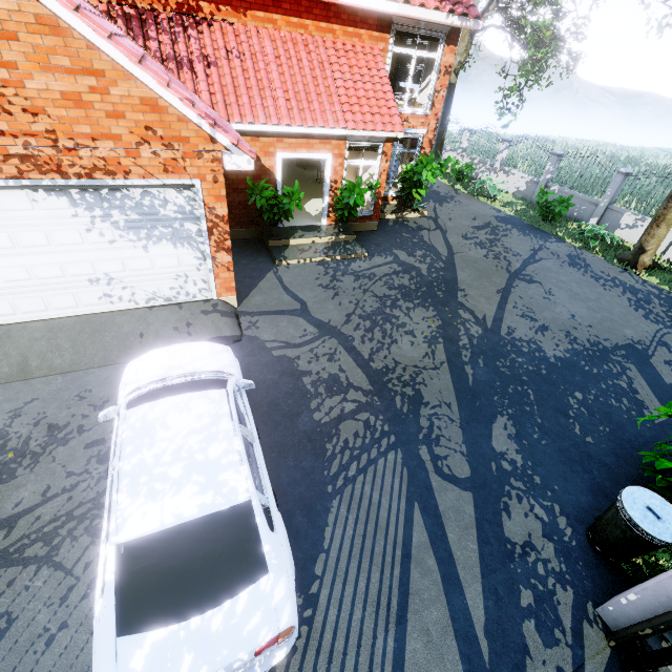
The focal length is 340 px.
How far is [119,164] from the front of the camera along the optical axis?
5.52 meters

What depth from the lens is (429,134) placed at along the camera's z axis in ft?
44.3

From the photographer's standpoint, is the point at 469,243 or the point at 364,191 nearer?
the point at 364,191

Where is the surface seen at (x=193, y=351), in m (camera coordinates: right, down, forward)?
(-2.33, 0.25, 5.50)

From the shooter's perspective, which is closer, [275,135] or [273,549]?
[273,549]

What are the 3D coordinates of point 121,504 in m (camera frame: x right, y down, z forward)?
(-1.97, 1.55, 3.09)

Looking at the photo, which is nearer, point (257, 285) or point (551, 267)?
point (257, 285)

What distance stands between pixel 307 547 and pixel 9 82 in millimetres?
7300

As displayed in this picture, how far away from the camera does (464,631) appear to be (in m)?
3.73

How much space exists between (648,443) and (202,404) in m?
7.59

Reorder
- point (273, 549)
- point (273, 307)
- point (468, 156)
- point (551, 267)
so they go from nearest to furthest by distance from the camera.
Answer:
point (273, 549) → point (273, 307) → point (551, 267) → point (468, 156)

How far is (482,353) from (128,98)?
26.2ft

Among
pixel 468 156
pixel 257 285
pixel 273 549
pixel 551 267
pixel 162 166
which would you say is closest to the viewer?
pixel 273 549

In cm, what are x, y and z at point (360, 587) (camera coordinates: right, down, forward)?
(29, 296, 395)

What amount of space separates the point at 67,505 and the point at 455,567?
16.4ft

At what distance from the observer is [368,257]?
10898mm

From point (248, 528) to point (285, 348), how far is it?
412cm

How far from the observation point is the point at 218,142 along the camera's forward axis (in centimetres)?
586

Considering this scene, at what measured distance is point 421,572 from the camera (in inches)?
163

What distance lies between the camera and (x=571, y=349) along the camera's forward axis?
8078 mm

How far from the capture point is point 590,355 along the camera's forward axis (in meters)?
7.96

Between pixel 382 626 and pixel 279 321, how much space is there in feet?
18.7

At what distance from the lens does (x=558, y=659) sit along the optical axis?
362 centimetres
